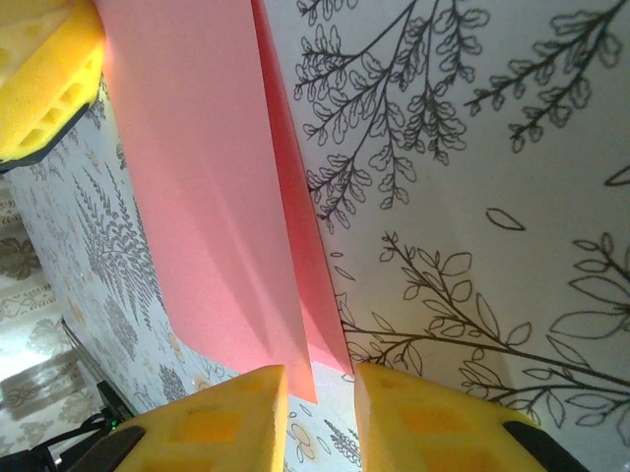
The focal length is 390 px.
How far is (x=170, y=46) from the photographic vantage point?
0.103m

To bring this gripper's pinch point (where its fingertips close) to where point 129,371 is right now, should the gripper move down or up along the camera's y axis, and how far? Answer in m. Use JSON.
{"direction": "down", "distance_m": 0.080}

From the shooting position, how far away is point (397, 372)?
0.083 metres

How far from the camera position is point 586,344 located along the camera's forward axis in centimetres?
5.4

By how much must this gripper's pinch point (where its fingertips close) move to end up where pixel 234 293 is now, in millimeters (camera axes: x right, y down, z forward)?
(-28, -17, 31)

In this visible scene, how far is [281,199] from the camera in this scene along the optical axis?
0.299 ft

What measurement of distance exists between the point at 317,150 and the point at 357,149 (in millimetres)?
11

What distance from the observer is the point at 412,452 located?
0.183ft

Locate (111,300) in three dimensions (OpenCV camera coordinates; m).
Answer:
(-0.148, 0.046, 0.274)

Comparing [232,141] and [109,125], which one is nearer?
[232,141]

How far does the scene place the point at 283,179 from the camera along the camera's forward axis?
0.291 feet

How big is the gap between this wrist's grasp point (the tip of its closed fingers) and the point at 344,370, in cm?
0.7

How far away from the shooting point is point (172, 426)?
6.4 cm

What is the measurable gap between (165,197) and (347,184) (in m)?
0.087

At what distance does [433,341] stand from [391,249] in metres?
0.020

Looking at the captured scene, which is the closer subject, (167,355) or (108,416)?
(167,355)

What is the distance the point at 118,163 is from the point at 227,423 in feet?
0.445

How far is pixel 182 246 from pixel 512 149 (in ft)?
0.393

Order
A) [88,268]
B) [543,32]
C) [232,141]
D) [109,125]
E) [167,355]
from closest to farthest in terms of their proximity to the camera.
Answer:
[543,32], [232,141], [109,125], [167,355], [88,268]

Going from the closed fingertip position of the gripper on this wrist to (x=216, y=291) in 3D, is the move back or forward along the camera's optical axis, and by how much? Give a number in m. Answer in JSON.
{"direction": "forward", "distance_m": 0.041}

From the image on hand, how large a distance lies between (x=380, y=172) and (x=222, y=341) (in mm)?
104

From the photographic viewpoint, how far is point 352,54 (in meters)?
0.065

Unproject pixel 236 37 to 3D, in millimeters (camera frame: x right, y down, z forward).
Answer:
(-18, -43, 83)

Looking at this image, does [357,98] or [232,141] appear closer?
[357,98]

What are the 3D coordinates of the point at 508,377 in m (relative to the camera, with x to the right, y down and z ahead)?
(0.032, 0.024, 0.064)

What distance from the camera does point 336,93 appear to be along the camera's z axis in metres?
0.070

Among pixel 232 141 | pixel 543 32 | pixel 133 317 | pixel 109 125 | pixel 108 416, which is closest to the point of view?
pixel 543 32
